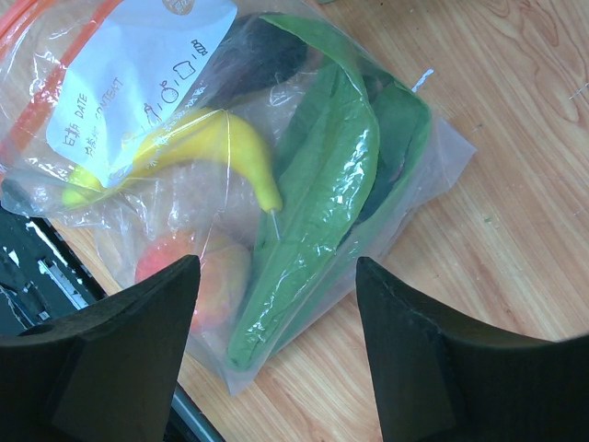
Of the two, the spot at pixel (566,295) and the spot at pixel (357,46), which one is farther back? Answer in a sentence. My answer is the spot at pixel (566,295).
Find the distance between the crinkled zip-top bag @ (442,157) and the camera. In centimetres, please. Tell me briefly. Around 20.3 cm.
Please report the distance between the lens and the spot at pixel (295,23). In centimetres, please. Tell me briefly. Maybe 18.5 cm.
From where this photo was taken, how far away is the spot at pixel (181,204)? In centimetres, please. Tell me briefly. Close to 27.7 cm.
